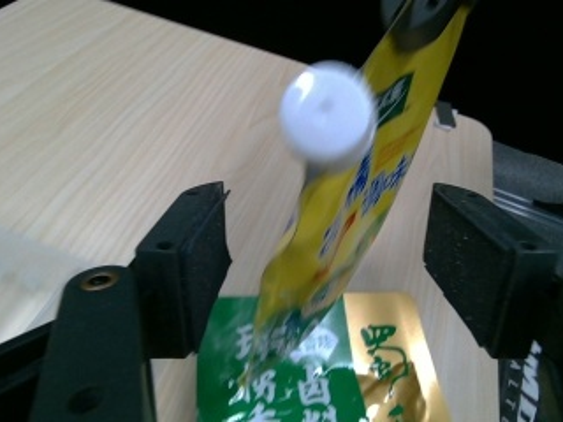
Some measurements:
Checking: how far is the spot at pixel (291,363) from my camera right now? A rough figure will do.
The spot at pixel (291,363) sits about 10 inches away.

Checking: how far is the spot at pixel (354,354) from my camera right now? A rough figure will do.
The spot at pixel (354,354) sits about 10 inches away.

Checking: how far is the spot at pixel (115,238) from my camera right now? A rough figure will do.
The spot at pixel (115,238) sits about 12 inches away.

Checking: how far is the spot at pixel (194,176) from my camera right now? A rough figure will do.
The spot at pixel (194,176) sits about 14 inches away.

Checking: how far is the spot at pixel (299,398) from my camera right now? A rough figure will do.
The spot at pixel (299,398) sits about 9 inches away.

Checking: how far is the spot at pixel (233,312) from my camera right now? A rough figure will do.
The spot at pixel (233,312) sits about 10 inches away.

